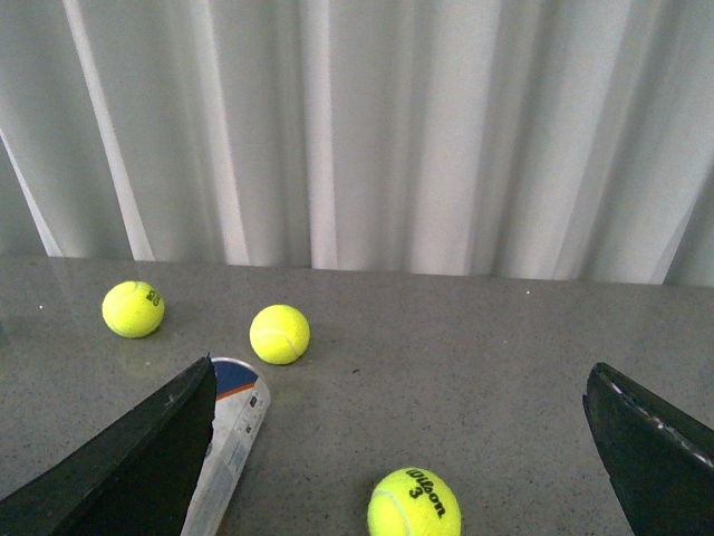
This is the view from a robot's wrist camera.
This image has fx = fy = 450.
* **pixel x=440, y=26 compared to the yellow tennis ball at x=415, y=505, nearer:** yellow tennis ball at x=415, y=505
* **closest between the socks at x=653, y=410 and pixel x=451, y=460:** not found
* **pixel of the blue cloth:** no blue cloth in this image
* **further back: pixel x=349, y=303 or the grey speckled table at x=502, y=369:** pixel x=349, y=303
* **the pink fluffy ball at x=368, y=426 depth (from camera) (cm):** pink fluffy ball not visible
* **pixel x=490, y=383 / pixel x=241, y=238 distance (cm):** 42.2
